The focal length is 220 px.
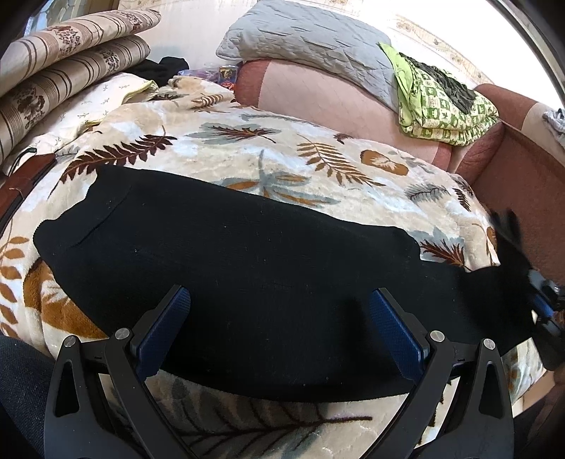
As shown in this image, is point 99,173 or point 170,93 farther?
point 170,93

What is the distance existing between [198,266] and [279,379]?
76 mm

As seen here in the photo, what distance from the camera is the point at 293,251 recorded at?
141 mm

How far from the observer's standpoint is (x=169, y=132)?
0.987ft

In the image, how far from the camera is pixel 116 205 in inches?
5.17

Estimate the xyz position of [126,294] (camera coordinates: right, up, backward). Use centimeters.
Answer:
(-8.3, -3.4, -9.4)

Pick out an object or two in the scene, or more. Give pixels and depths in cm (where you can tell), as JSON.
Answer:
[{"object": "green patterned cloth", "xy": [441, 106], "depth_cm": 43.9}, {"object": "leaf-patterned blanket", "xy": [247, 148], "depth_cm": 28.0}, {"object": "pink bolster", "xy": [318, 95], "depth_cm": 56.1}, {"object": "brown sofa", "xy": [523, 184]}, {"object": "grey quilted pillow", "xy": [304, 39]}]

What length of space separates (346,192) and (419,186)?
24.8 cm

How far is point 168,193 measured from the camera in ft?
0.50

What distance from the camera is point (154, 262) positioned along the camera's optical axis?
112 mm

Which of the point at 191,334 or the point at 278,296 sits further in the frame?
the point at 278,296

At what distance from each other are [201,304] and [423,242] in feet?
0.87

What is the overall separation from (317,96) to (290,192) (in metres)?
0.50

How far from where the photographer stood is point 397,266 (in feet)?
0.51

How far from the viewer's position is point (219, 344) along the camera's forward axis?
93 millimetres

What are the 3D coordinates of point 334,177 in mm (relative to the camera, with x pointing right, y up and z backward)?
(79, 77, -300)

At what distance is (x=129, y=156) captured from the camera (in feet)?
0.73

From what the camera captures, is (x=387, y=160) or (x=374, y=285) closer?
(x=374, y=285)
